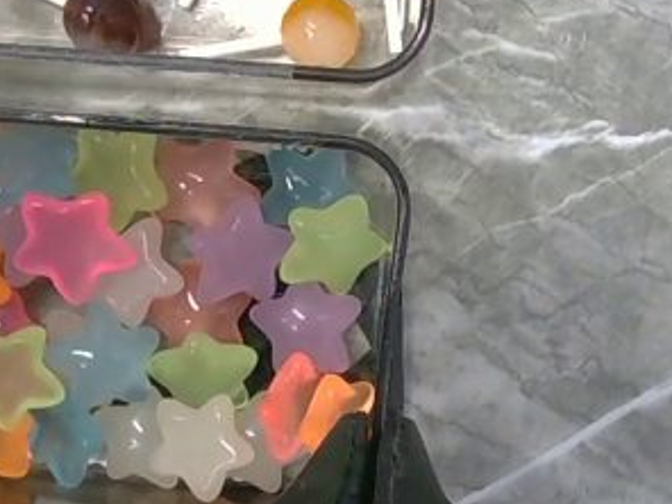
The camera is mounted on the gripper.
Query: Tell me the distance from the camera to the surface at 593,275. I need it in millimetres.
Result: 182 mm
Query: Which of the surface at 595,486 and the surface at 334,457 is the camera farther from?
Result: The surface at 595,486
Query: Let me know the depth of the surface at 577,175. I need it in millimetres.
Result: 179 mm
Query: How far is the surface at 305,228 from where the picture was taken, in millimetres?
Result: 176 mm
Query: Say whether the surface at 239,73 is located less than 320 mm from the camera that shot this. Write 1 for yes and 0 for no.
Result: 1
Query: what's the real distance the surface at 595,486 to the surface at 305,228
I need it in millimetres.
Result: 85 mm
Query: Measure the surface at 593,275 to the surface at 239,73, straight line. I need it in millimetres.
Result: 82 mm
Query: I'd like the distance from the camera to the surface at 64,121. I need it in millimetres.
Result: 179 mm
